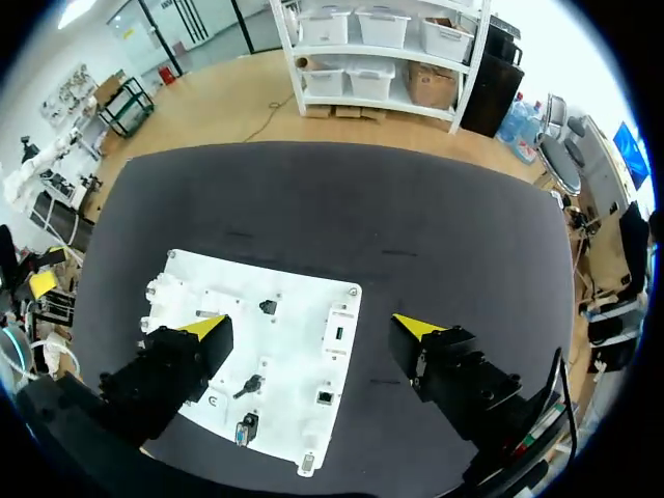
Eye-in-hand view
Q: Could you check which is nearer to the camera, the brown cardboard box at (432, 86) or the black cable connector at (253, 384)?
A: black cable connector
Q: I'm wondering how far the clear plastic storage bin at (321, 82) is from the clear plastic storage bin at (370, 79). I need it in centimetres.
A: 30.3
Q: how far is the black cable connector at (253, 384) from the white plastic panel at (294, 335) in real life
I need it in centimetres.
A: 8.2
